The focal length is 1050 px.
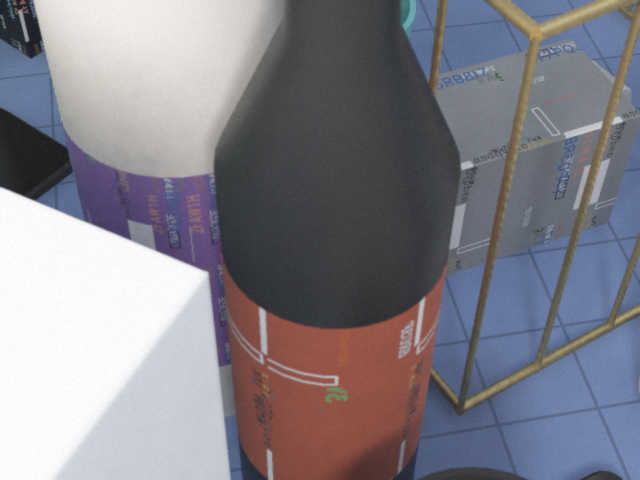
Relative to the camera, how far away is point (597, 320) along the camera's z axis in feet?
1.695

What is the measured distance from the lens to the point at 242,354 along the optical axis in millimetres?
363

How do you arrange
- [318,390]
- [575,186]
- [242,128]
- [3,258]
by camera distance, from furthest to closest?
1. [575,186]
2. [318,390]
3. [242,128]
4. [3,258]

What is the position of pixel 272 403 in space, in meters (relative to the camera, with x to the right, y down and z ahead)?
(-0.017, 0.057, 0.368)

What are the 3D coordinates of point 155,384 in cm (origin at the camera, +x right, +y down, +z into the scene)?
(-2.6, 2.3, 16.9)

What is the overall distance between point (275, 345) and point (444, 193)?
0.252 ft

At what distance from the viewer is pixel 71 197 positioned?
22.37 inches

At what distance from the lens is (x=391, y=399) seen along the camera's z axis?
0.365m

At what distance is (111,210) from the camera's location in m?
0.383

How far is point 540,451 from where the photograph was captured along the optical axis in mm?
468

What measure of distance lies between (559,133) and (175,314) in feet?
1.175

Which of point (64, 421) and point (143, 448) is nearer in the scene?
point (64, 421)

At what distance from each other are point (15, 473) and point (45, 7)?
21.4cm

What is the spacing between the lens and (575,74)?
52.1 cm

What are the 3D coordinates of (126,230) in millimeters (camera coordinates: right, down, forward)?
(-71, -4, 388)

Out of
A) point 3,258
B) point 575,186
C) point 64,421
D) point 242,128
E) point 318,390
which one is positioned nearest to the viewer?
point 64,421

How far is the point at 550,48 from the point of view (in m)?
0.534

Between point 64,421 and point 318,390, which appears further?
point 318,390

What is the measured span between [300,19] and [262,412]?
0.528ft

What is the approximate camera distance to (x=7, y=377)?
6.20 inches

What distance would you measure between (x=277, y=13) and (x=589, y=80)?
0.766 ft

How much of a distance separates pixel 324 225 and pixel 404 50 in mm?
53

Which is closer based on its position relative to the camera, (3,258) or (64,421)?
(64,421)
